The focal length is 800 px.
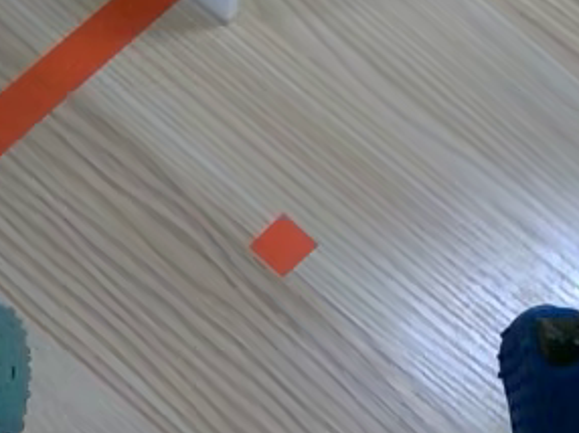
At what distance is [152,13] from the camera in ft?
1.163

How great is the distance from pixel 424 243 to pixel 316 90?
0.265 ft

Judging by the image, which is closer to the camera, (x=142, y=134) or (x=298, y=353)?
(x=298, y=353)

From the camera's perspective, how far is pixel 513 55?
361 millimetres

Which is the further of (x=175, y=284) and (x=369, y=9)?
(x=369, y=9)

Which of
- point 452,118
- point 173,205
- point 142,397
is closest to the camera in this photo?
point 142,397

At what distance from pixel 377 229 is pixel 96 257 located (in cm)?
11.2

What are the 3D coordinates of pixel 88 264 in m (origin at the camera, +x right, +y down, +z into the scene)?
(-0.078, 0.019, 0.312)

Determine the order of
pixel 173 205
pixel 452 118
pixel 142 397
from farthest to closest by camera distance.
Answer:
pixel 452 118 → pixel 173 205 → pixel 142 397

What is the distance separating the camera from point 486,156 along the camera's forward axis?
342mm

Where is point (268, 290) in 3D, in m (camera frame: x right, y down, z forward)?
(-0.008, 0.029, 0.314)

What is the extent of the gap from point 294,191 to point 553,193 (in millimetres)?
112

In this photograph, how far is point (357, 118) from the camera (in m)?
0.344

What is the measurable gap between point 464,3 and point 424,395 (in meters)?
0.181

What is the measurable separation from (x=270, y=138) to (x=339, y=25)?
6.3cm

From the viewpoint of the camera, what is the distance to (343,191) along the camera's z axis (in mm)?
331

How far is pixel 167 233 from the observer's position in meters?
0.319

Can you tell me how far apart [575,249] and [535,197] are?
2.8cm

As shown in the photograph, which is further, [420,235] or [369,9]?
[369,9]

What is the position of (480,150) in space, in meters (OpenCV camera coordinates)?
(0.083, -0.028, 0.343)

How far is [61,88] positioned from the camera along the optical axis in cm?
33.9

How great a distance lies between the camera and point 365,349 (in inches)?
12.12

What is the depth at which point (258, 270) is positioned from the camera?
1.039ft
